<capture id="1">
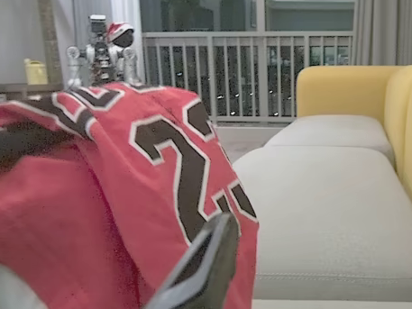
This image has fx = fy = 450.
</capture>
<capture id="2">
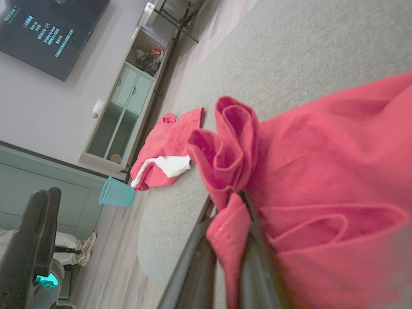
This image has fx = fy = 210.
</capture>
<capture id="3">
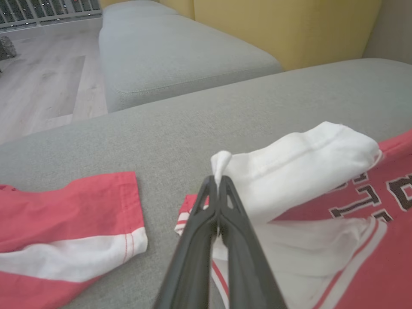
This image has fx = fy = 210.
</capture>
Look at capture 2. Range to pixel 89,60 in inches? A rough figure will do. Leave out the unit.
98

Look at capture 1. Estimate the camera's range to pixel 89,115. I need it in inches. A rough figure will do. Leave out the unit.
9

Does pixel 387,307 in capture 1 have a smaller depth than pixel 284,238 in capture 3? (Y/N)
N

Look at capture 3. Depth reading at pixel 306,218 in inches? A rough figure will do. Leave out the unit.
8

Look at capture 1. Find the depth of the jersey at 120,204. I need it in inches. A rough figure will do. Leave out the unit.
9

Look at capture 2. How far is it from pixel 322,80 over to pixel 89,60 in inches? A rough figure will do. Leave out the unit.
114

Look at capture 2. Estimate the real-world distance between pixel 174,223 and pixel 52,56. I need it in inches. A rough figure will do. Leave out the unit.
101

